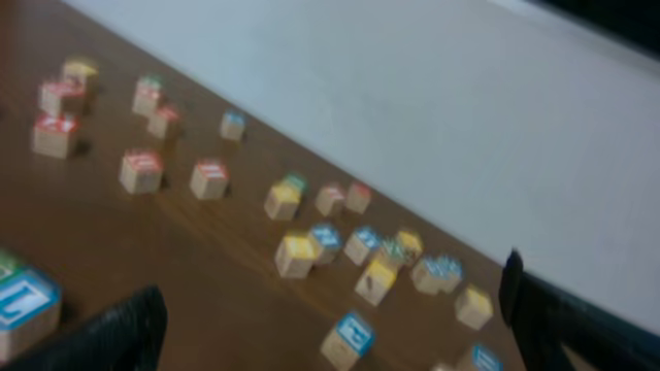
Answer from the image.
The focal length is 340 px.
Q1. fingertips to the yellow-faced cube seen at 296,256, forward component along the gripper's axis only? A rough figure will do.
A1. Around 208 millimeters to go.

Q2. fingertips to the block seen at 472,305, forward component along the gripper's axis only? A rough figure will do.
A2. Around 239 millimeters to go.

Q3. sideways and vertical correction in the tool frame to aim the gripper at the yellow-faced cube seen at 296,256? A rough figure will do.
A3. It's 32 millimeters left and 137 millimeters down.

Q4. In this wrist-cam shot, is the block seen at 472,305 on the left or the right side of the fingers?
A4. Looks like right.

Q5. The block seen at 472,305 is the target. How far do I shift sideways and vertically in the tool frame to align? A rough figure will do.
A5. It's 178 millimeters right and 234 millimeters down.

